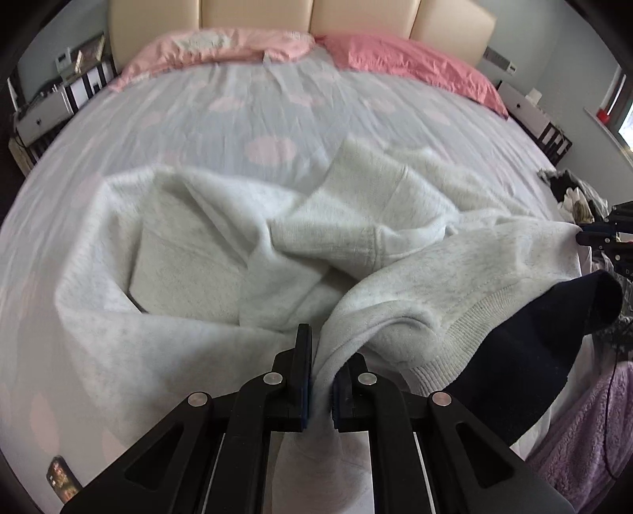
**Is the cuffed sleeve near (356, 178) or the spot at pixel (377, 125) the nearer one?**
cuffed sleeve near (356, 178)

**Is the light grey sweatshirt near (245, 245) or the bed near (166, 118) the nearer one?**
light grey sweatshirt

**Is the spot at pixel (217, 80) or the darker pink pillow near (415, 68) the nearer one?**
spot at pixel (217, 80)

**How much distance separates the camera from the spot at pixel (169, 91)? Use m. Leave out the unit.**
0.382

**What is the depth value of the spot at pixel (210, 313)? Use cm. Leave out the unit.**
15.1

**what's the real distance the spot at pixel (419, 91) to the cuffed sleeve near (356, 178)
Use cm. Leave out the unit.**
60.2

